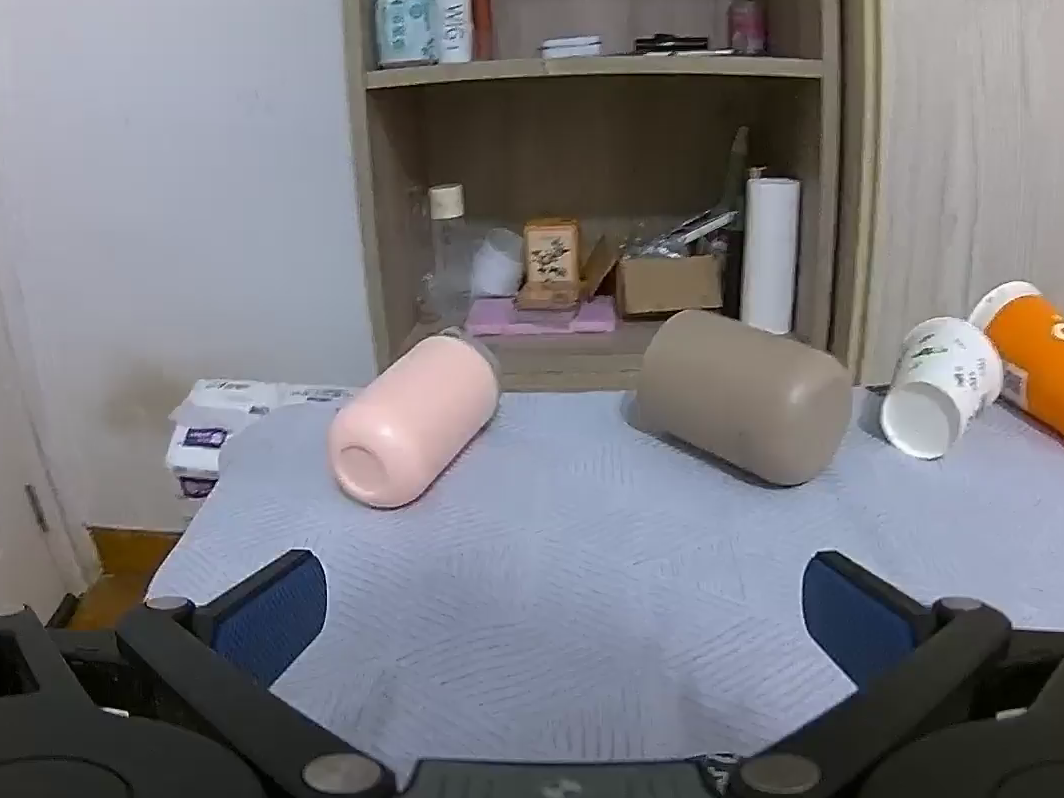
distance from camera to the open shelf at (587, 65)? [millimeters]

667 millimeters

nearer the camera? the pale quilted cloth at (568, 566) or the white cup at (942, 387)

The pale quilted cloth

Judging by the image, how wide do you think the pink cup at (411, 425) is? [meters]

0.060 meters

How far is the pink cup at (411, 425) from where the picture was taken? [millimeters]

366 millimeters

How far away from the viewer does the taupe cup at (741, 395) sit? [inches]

14.7 inches

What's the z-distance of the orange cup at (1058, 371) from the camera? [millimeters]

404 millimeters

